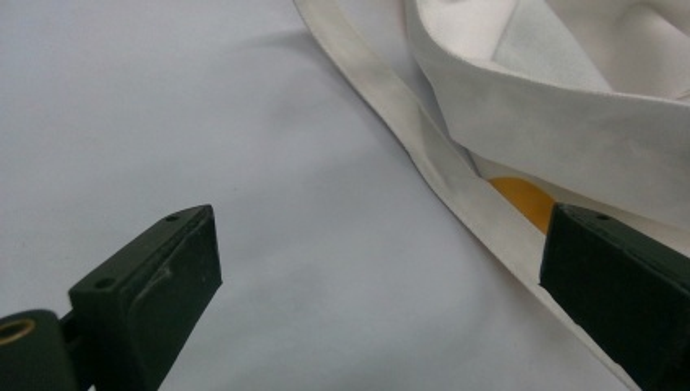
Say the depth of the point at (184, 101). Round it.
approximately 18 cm
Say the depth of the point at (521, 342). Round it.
approximately 17 cm
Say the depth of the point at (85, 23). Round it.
approximately 18 cm
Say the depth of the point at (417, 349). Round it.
approximately 16 cm
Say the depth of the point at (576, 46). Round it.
approximately 17 cm
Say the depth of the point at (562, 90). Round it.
approximately 12 cm
